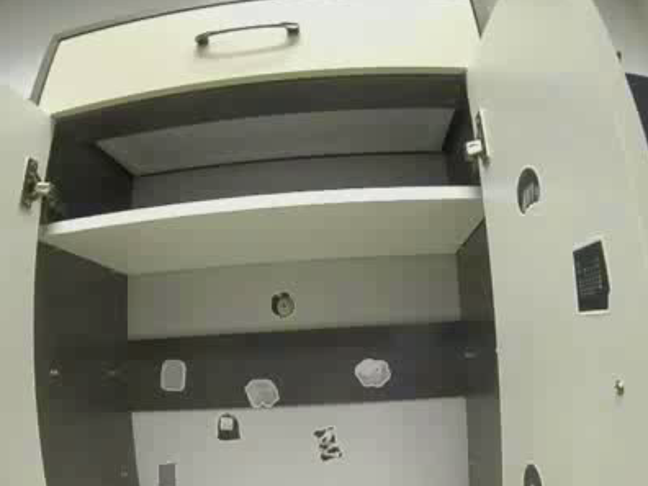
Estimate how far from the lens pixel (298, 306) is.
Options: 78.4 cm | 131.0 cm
78.4 cm

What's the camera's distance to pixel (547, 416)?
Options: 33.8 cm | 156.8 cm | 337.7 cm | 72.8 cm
33.8 cm

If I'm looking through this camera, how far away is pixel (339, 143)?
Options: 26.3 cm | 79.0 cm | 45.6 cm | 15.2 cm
79.0 cm

